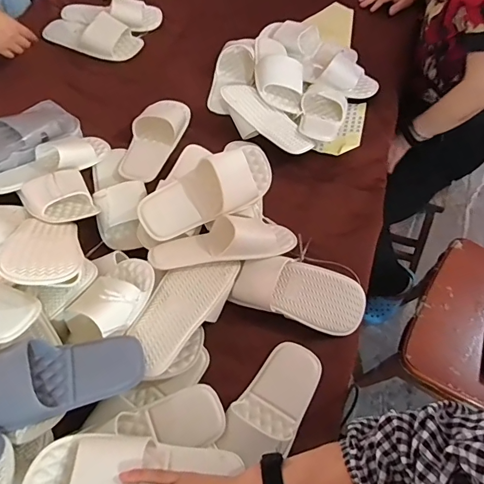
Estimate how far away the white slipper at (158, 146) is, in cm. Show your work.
Opposite edges: (175, 100), (125, 179)
True size across the view ≈ 19.3 cm
Size in pixels = √((175 - 125)² + (179 - 100)²) = 93 px
Focal length ≈ 410 px
Depth = focal length × true size / size in pixels = 410 × 19.3 / 93 = 85.1 cm
